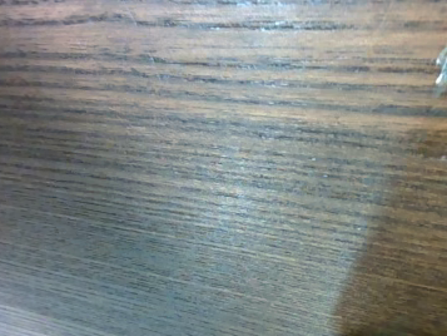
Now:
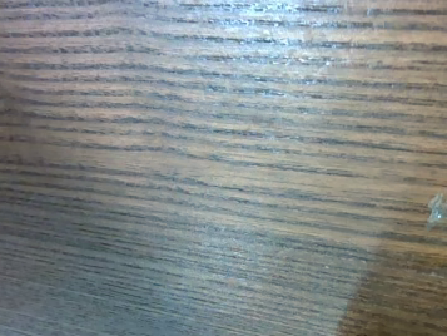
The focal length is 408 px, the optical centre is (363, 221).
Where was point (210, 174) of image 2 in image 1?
[167, 47]
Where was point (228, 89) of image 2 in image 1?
out of view
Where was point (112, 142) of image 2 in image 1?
[47, 14]
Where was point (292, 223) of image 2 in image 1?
[269, 104]
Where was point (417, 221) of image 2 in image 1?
[423, 85]
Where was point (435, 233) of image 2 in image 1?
[445, 101]
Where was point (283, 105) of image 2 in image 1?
out of view
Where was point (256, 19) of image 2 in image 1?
out of view
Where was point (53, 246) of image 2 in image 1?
[14, 159]
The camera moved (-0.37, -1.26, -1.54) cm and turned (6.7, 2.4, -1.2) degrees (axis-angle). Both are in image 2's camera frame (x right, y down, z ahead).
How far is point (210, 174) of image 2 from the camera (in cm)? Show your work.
In image 1: (167, 47)
Lens distortion: small
Without the rotation = (167, 47) rotated by (-6.7, -2.4, 1.2) degrees = (158, 94)
Disparity in y = 94 - 174 = -80 px
Pixels from centre = 94 - 221 = -127 px
Depth = (focal length × move down - pixels from centre × move ahead) / disparity = (408 × (-1.26) - (-127) × (-1.54)) / (-80) = (-514.08 - 195.58) / (-80) = -709.66 / (-80) = 8.9 cm
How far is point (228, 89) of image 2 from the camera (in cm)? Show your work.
In image 1: out of view, so can't triangulate
Depth by eye ≈ 7.8 cm
